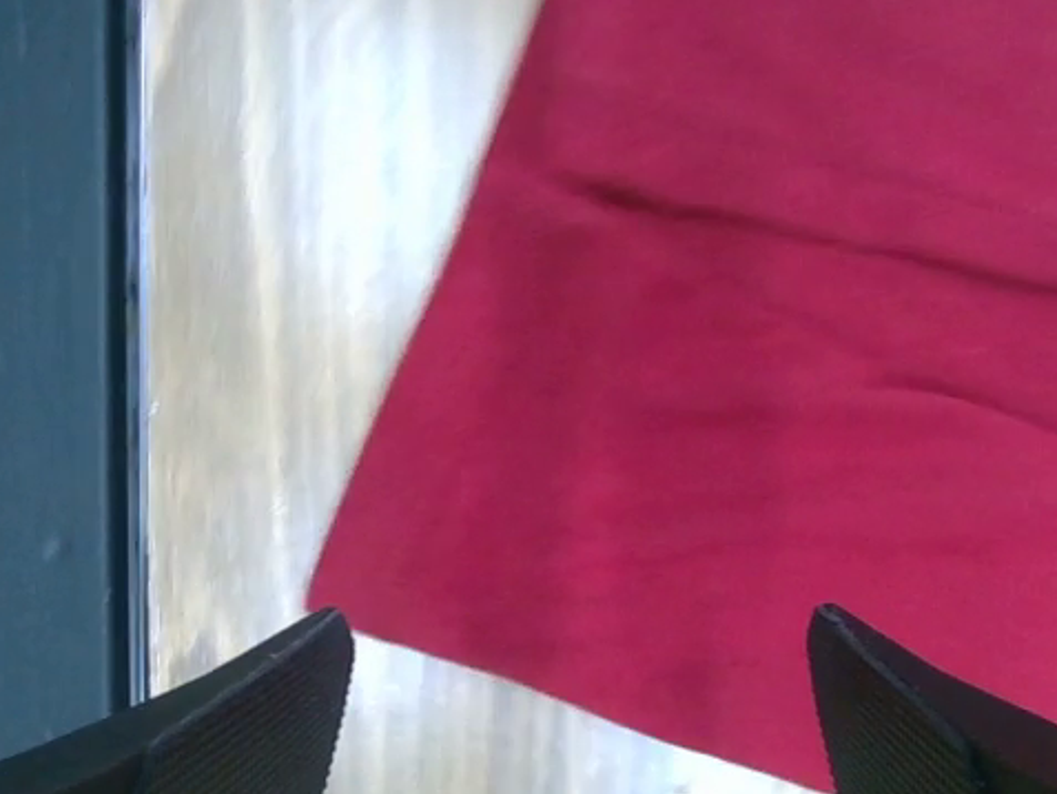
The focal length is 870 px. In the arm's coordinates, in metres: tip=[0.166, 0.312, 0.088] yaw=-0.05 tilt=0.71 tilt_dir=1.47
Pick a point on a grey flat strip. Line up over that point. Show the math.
Grey flat strip: pixel (5, 307)
Where the gripper would land: (573, 541)
Error right in the picture: about -0.139 m
Error up in the picture: about 0.061 m
Picture right, in the arm's axes = (cos(yaw), sin(yaw)) = (cos(-0.05), sin(-0.05)) = (0.999, -0.050)
Picture up, in the arm's axes = (-sin(yaw), cos(yaw)) = (0.050, 0.999)
Move = error right * picture right + error up * picture up = -0.139 * (0.999, -0.050) + 0.061 * (0.050, 0.999) = (-0.136, 0.068) m
Target = tip + move = (0.166, 0.312) + (-0.136, 0.068) = (0.030, 0.380) m
Length of the move = sqrt((-0.136)^2 + 0.068^2) = 0.152 m
Already lined up (within 0.02 m)? 0.152 >= 0.02, so no
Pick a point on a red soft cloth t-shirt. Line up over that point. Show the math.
Red soft cloth t-shirt: pixel (891, 307)
Where the gripper would land: (573, 541)
Error right in the picture: about 0.079 m
Error up in the picture: about 0.057 m
Picture right, in the arm's axes = (cos(yaw), sin(yaw)) = (cos(-0.05), sin(-0.05)) = (0.999, -0.050)
Picture up, in the arm's axes = (-sin(yaw), cos(yaw)) = (0.050, 0.999)
Move = error right * picture right + error up * picture up = 0.079 * (0.999, -0.050) + 0.057 * (0.050, 0.999) = (0.082, 0.053) m
Target = tip + move = (0.166, 0.312) + (0.082, 0.053) = (0.248, 0.365) m
Length of the move = sqrt(0.082^2 + 0.053^2) = 0.098 m
Already lined up (within 0.02 m)? 0.098 >= 0.02, so no
